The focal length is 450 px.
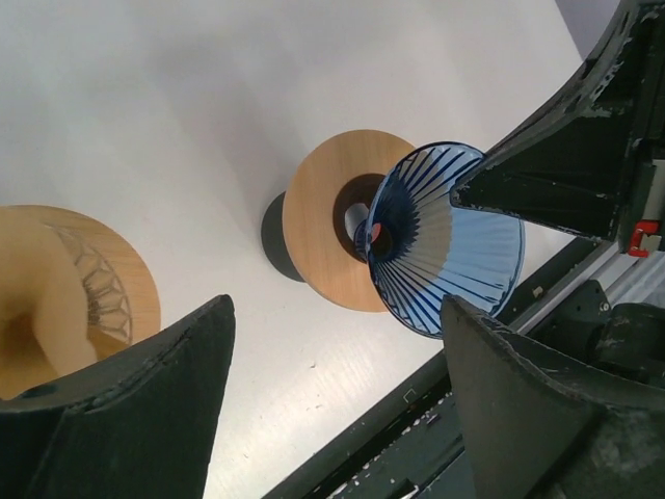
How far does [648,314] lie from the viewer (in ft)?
1.315

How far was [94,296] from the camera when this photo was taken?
0.567 ft

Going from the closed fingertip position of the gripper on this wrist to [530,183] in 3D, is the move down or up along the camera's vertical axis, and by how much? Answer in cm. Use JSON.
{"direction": "up", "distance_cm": 5.0}

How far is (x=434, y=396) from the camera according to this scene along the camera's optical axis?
46.4 centimetres

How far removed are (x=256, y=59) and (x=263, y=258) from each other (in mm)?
186

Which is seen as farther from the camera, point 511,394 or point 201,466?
point 201,466

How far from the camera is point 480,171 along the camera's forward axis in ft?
0.723

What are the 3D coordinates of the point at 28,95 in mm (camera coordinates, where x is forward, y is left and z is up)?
(351, 237, 120)

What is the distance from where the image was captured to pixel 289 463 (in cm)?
40.5

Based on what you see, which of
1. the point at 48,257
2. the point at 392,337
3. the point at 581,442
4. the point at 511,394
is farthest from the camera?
the point at 392,337

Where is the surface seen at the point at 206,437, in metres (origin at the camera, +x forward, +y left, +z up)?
(0.117, 0.033, -0.049)

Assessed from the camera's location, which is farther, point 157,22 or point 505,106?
point 505,106

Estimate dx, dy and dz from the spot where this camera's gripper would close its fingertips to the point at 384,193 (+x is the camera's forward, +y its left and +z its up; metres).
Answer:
(0.073, -0.025, 0.046)

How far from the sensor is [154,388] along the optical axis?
0.280 ft

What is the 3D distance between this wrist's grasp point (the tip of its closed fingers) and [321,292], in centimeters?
12.7

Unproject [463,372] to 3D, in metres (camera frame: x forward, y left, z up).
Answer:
(0.121, -0.036, -0.034)

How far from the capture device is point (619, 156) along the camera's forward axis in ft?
0.601

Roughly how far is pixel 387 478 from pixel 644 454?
0.433 meters

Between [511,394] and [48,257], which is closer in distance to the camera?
[511,394]

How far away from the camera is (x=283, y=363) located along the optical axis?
0.409m

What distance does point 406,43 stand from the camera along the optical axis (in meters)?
0.482

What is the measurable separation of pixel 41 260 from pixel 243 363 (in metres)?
0.237

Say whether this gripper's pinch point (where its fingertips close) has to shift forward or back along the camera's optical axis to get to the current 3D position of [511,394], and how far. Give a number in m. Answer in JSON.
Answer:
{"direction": "back", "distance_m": 0.063}

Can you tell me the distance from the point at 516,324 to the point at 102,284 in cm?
45.0

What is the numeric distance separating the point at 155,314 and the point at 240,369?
6.64 inches

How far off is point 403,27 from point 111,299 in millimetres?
433

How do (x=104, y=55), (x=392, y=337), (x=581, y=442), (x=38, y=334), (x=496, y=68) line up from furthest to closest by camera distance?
(x=496, y=68)
(x=392, y=337)
(x=104, y=55)
(x=38, y=334)
(x=581, y=442)
